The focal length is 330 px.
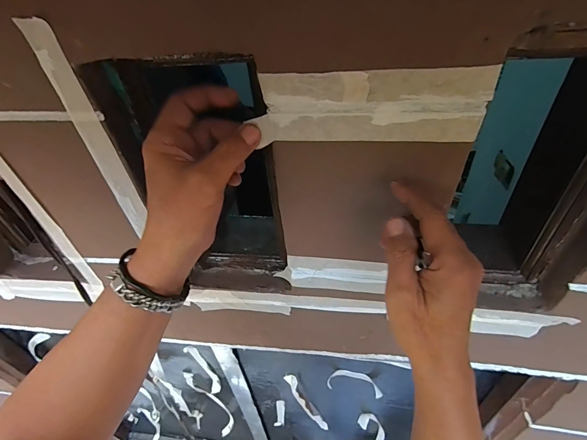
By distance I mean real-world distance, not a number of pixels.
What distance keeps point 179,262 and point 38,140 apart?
22.5cm

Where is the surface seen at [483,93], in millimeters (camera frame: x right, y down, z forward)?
(132, -88, 229)

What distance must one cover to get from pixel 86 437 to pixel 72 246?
24.1cm

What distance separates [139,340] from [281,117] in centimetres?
21.7

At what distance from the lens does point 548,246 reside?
36.9 centimetres

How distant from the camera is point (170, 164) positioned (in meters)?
0.245

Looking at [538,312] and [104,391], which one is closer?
[104,391]

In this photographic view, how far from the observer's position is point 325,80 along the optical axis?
24.0cm

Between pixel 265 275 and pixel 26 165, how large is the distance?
0.995 ft

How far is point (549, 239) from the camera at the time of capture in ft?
1.193

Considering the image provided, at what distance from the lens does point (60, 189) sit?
384 mm

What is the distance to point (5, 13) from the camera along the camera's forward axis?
232 mm

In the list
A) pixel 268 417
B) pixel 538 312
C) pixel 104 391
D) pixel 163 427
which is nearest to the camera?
pixel 104 391

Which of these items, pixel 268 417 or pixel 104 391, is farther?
pixel 268 417

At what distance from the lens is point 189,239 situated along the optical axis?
9.73 inches

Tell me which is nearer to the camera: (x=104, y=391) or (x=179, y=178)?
(x=179, y=178)

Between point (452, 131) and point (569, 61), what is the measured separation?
188 millimetres

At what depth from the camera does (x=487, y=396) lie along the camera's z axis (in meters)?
0.666

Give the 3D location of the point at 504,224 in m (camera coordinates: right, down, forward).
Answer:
(0.298, 0.007, 0.464)

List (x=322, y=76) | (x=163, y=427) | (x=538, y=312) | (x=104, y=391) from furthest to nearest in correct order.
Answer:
1. (x=163, y=427)
2. (x=538, y=312)
3. (x=104, y=391)
4. (x=322, y=76)

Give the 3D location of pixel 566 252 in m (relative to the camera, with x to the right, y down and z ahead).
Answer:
(0.295, 0.035, 0.355)

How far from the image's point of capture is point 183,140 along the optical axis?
0.252 m

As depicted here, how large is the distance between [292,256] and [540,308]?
0.300 m
